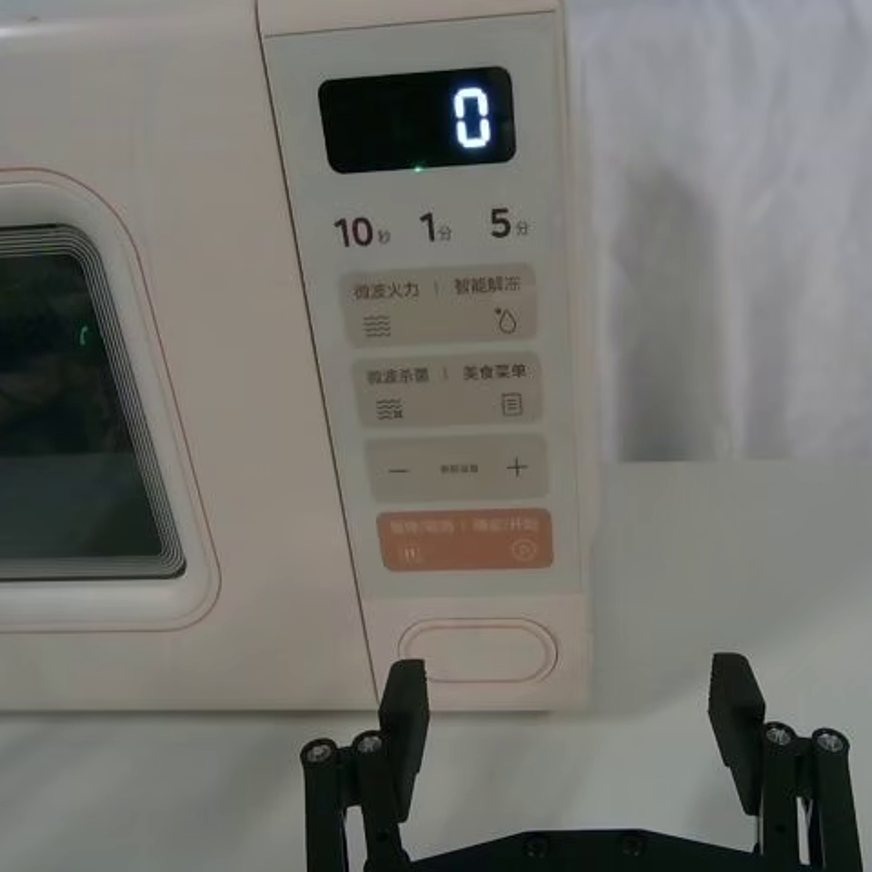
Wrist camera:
how long is the display near (416,122) actually, not in the image
A) 11.0 centimetres B) 5.2 centimetres
B)
Which lies at a shorter distance from the camera: the display near (416,122) or the button near (465,649)?
A) the display B) the button
A)
Before I go further, how long is the button near (465,649)?
A) 5.6 centimetres B) 3.2 centimetres
A)
